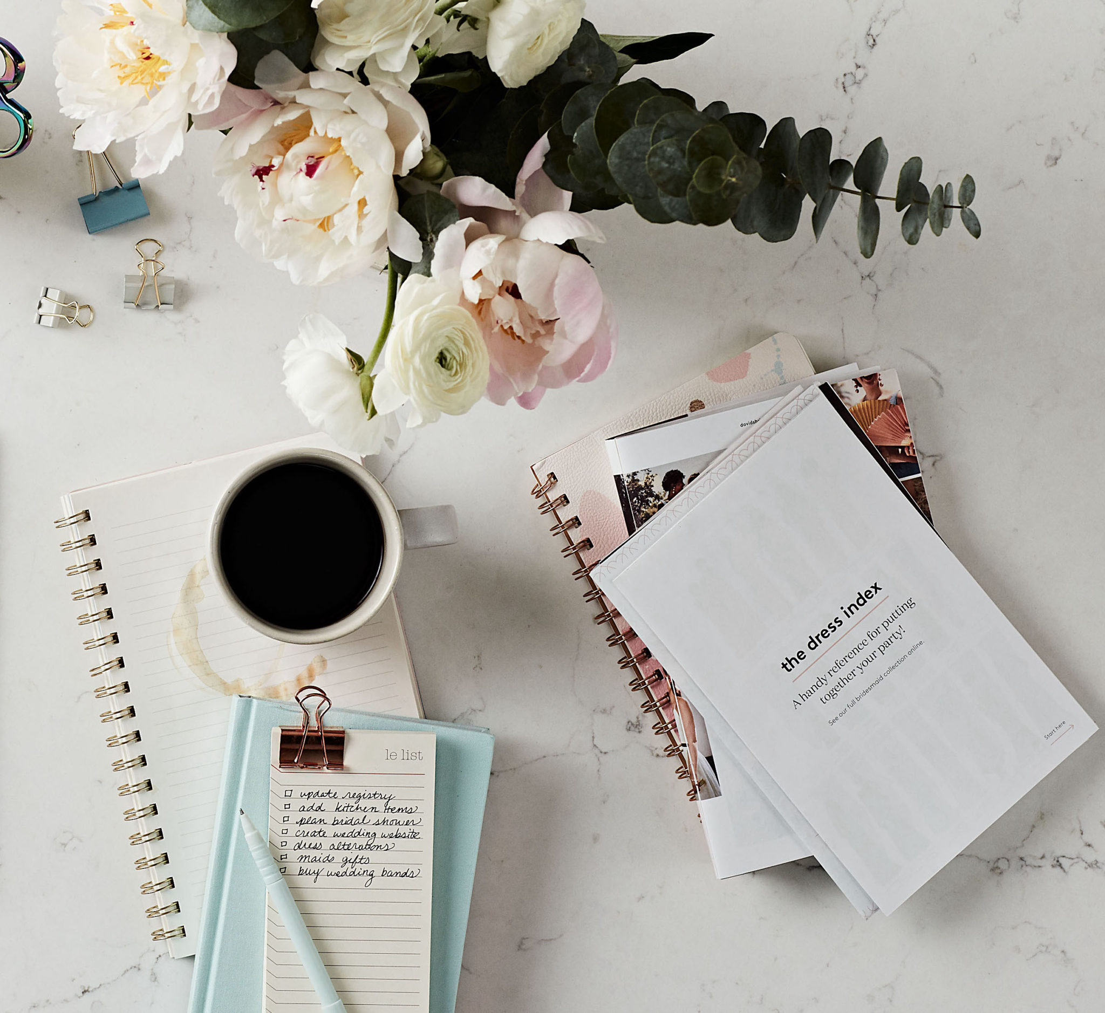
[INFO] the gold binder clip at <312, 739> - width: 1.2 inches
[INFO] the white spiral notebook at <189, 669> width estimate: 6.1 inches
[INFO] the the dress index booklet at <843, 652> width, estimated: 5.6 inches
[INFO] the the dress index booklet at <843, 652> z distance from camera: 25.9 inches
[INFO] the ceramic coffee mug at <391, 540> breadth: 3.2 inches
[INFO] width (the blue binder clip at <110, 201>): 1.3 inches
